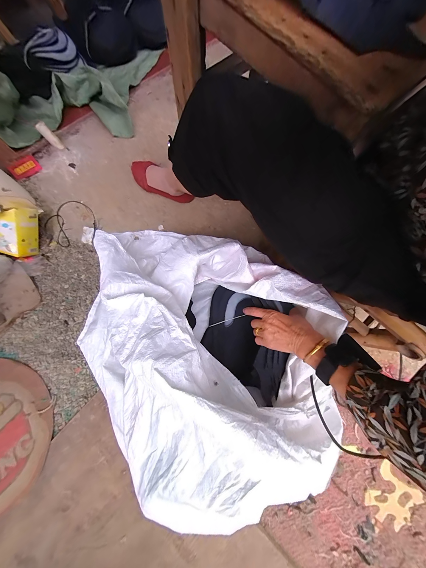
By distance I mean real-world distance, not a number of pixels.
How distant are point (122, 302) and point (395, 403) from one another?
423mm

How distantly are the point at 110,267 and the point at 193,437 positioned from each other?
34.4cm

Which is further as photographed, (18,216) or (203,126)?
(18,216)

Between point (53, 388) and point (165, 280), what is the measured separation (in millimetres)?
449

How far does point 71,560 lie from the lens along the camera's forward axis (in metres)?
0.435

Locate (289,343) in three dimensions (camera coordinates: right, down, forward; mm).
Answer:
(143, 111, 367)

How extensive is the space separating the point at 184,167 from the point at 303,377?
0.449 m

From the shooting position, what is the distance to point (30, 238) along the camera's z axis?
609 millimetres

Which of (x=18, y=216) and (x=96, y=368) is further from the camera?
(x=18, y=216)

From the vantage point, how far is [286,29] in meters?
0.227

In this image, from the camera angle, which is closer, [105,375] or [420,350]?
[420,350]

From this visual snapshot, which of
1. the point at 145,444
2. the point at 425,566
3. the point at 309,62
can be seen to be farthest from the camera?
the point at 425,566

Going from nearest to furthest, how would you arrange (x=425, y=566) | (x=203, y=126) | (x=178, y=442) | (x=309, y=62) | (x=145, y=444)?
(x=309, y=62)
(x=203, y=126)
(x=178, y=442)
(x=145, y=444)
(x=425, y=566)

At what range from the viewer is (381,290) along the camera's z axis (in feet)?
0.888

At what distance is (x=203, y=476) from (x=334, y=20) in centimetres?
62.4

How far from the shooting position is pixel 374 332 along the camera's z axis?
44.8 centimetres

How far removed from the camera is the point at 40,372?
1.814ft

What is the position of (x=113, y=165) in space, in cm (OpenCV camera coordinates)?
(-33.9, -40.4, 67.1)

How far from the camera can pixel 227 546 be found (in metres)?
0.436

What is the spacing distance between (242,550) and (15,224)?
3.240ft

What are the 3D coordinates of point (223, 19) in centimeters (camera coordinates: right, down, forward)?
(1.4, -36.2, 26.9)

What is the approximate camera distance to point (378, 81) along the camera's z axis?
0.210 meters

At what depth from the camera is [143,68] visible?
2.409 feet
